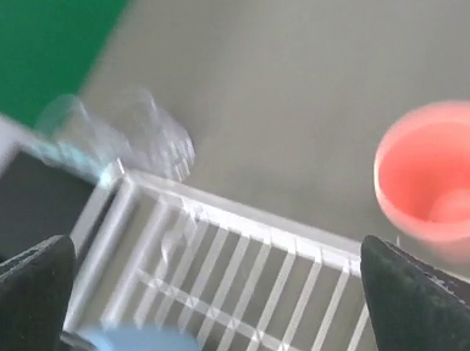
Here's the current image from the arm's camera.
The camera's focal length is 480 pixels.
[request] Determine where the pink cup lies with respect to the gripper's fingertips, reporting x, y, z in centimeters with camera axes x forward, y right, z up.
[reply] (22.1, 17.3, 3.7)
